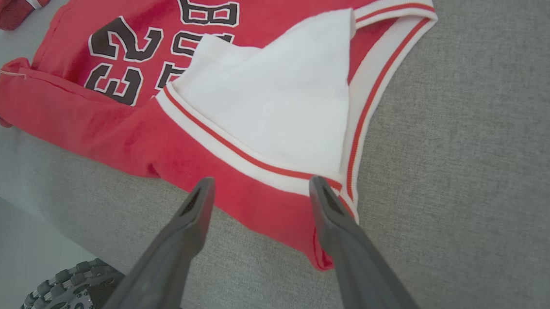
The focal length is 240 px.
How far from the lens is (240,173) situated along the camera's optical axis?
0.149 metres

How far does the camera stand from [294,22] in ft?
0.584

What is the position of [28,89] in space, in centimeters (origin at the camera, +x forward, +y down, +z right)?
(22.2, -6.6, -24.6)

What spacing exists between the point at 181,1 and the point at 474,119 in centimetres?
24.5

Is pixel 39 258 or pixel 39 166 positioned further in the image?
pixel 39 258

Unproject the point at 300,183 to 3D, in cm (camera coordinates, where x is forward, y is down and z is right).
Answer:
(13.5, 1.6, 1.4)

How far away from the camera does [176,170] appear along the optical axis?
0.550 feet

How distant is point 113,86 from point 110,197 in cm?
10.4

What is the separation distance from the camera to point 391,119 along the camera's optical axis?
14.6cm

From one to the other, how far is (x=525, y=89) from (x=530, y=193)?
0.196 ft

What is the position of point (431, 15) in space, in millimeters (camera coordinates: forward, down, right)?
(152, -89, 100)

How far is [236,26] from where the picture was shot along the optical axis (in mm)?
194

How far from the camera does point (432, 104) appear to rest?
0.467 feet

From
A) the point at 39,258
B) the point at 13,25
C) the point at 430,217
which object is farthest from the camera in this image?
the point at 39,258

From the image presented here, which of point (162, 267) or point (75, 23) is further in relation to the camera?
point (75, 23)

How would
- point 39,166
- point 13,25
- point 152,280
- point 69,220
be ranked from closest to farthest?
point 152,280, point 69,220, point 39,166, point 13,25

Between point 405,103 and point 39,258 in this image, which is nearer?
point 405,103

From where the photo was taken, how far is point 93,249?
20.5 centimetres

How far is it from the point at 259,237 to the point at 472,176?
0.127m

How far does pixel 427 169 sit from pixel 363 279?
0.317ft

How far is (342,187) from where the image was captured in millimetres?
134

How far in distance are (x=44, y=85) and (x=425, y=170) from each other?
327 mm

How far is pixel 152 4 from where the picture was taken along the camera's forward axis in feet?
0.717
